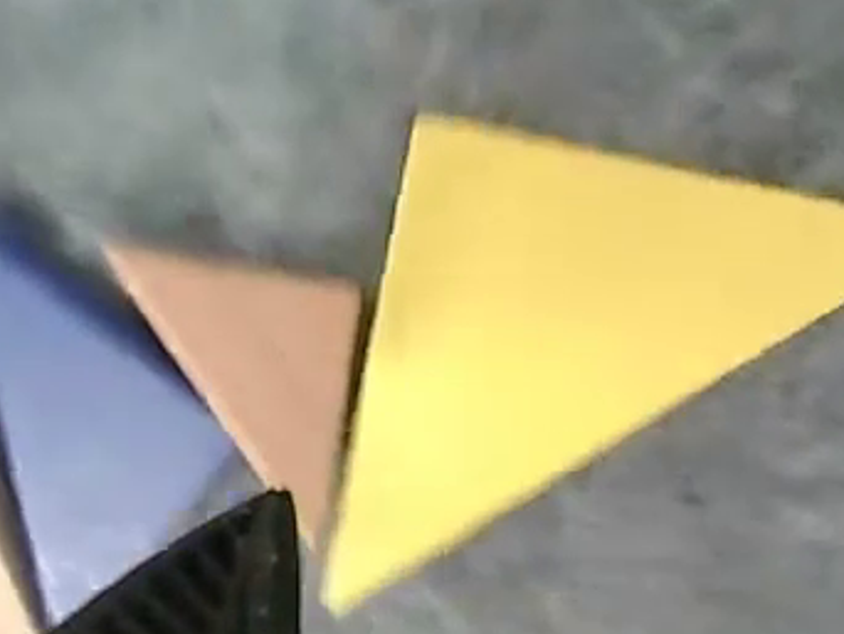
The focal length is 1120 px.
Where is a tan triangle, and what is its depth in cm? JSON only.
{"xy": [255, 356], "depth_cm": 15.2}
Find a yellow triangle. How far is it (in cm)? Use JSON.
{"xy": [563, 319], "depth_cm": 14.9}
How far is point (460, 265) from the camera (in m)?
0.148
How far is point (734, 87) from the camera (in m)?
0.143
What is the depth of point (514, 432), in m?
0.154
